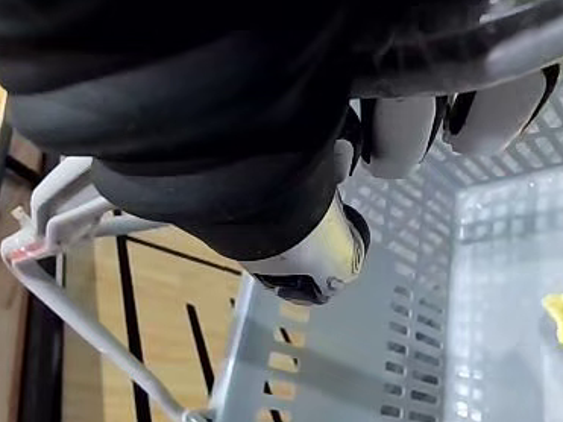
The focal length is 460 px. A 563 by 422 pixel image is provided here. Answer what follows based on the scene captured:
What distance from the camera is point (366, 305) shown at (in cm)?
26.6

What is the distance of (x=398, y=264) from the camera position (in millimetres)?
295

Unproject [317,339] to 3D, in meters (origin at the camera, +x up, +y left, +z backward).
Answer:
(-0.063, -0.018, -0.227)

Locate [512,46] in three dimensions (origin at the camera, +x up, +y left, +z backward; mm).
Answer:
(21, -30, -59)

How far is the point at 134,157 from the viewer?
0.06m

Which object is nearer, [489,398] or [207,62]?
[207,62]

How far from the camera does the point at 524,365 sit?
28.5cm

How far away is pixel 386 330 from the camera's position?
0.28 metres

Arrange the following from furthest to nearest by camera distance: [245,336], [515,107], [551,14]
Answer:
[245,336] → [515,107] → [551,14]

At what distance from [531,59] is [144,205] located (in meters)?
0.06

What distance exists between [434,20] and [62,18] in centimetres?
4.4

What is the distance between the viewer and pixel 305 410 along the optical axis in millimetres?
219

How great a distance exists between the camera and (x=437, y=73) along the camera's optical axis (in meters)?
0.07

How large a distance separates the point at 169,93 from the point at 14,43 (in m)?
0.02

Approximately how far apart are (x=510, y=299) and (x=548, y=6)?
0.965 ft

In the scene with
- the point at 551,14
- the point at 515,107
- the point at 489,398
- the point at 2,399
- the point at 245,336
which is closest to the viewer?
the point at 551,14

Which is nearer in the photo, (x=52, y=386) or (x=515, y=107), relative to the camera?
(x=515, y=107)

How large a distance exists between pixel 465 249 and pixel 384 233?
8.4 cm

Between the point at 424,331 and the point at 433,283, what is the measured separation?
35 millimetres

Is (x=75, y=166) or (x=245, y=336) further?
(x=245, y=336)

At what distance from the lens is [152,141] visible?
6.0cm

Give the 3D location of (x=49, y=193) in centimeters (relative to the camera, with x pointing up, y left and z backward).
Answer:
(0.4, 5.0, -10.4)

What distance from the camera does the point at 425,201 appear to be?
315mm
